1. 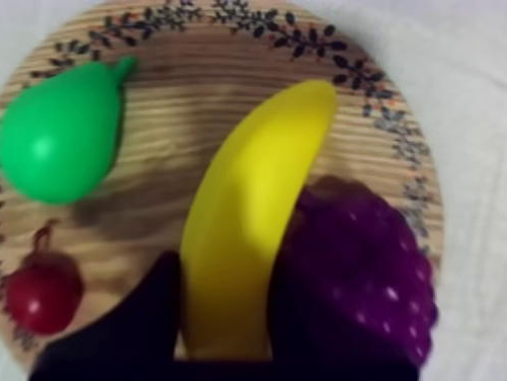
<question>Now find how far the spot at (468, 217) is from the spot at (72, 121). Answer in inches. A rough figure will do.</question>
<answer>9 in</answer>
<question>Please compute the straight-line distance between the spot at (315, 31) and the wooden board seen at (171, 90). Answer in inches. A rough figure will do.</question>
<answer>3 in</answer>
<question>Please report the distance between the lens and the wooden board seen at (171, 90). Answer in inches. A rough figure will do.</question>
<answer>8 in</answer>
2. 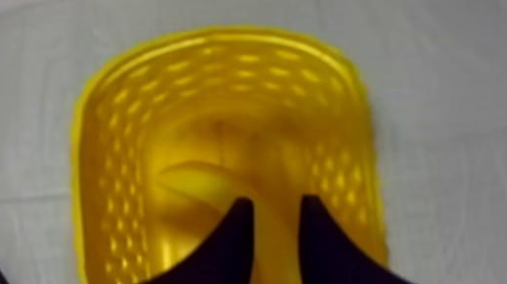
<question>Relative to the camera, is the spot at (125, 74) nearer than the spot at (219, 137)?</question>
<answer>yes</answer>
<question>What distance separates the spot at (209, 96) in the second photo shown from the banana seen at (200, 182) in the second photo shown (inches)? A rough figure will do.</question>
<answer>3 in</answer>
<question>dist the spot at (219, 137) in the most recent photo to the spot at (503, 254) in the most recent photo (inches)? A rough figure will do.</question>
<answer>12 in</answer>
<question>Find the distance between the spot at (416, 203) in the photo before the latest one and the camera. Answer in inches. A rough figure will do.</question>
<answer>8 in</answer>
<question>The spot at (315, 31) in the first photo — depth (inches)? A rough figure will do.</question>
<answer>8 in</answer>
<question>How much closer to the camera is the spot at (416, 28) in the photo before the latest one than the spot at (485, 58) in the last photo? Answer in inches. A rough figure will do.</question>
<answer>5 in</answer>
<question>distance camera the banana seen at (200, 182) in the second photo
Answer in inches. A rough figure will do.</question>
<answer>12 in</answer>
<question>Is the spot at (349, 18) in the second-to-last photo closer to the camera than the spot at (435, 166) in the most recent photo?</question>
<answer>yes</answer>
